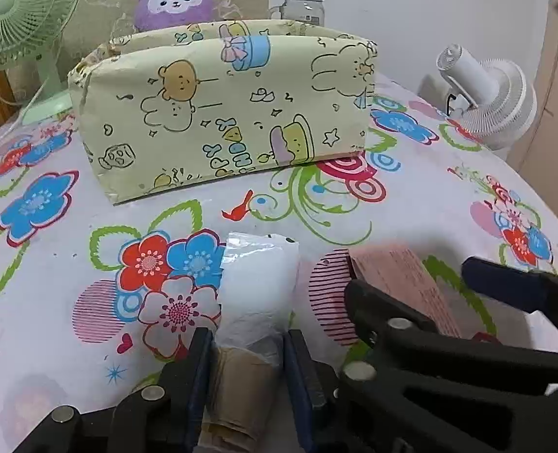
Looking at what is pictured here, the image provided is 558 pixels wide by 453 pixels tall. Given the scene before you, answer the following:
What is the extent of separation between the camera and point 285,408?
10.4cm

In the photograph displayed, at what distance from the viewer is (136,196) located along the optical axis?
191 millimetres

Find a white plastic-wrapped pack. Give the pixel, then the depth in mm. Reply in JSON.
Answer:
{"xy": [261, 279], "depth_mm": 124}

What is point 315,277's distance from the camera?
153 millimetres

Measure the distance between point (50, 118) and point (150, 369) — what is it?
0.43 meters

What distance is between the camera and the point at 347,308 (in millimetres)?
125

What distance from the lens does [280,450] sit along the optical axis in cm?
9.1

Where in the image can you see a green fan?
(12, 6)

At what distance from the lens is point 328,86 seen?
0.18m

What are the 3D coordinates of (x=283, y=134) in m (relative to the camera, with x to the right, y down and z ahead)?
(0.004, -0.062, 0.195)

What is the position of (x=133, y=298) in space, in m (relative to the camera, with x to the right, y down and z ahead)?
(-0.074, 0.036, 0.137)

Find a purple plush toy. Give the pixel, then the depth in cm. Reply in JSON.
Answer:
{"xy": [171, 6], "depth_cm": 37.4}

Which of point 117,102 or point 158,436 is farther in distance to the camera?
point 117,102

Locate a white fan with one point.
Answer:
(485, 99)

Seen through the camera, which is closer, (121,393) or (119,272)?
(121,393)

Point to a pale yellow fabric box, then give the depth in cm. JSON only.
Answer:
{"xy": [222, 109], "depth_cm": 16.5}

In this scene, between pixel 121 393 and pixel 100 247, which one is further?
pixel 100 247

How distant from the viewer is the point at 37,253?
153 millimetres

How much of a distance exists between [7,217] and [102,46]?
0.17m

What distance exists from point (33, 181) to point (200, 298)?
8.79 inches

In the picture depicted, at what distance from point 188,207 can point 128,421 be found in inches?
5.80

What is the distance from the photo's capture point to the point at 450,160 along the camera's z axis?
260 mm
